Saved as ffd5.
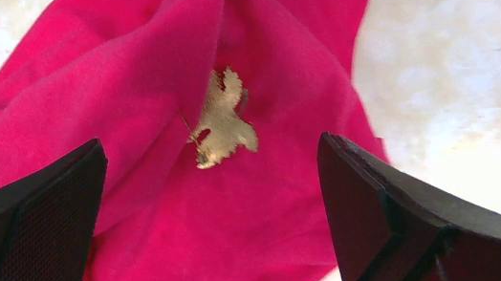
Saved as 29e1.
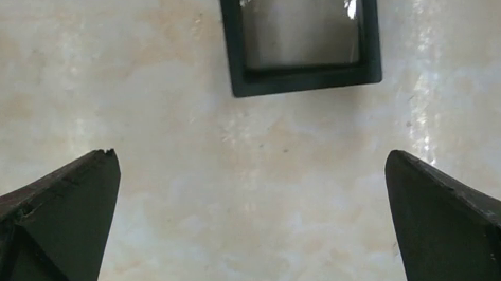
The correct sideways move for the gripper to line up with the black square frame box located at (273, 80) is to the right.
